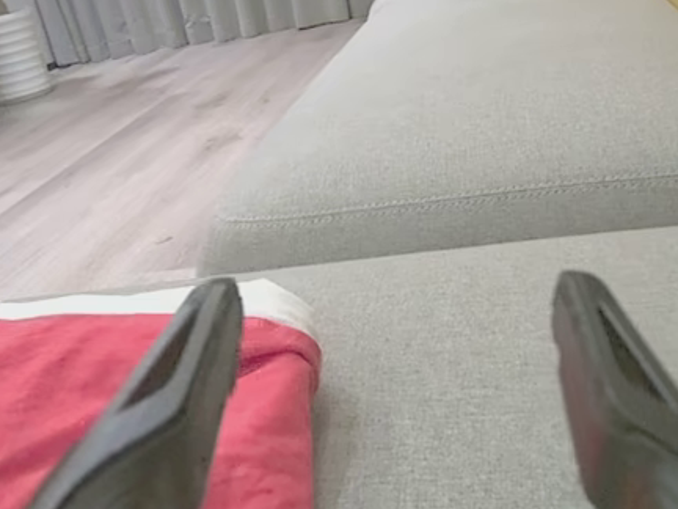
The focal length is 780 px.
Tell me the distance between point (0, 269) and the white ribbed pot at pixel (18, 55).
[1] 2040 mm
[2] 3687 mm
1
Tell me the distance between point (336, 410) and point (437, 281).
[1] 447 mm
[2] 237 mm
[3] 126 mm
3
Tell me the distance between point (520, 87) and point (203, 186).
[1] 1219 mm
[2] 625 mm
1
Tell me the distance between point (415, 178) and point (667, 484).
[1] 602 mm
[2] 1667 mm
[3] 362 mm
[4] 1002 mm
1
What's the z-distance of the white ribbed pot at pixel (18, 55) from the camera?
[1] 3364 mm
[2] 6269 mm
[3] 11681 mm
[4] 21766 mm
1
Where along the depth axis is point (415, 178), counting from the camera?
[1] 454 mm
[2] 669 mm
[3] 307 mm
[4] 208 mm
2
Find the distance between point (336, 410) and the camera.
[1] 326 mm
[2] 629 mm
1
How far does the camera sit from point (203, 186)?
[1] 1881 mm
[2] 1040 mm
[3] 318 mm
[4] 575 mm
1
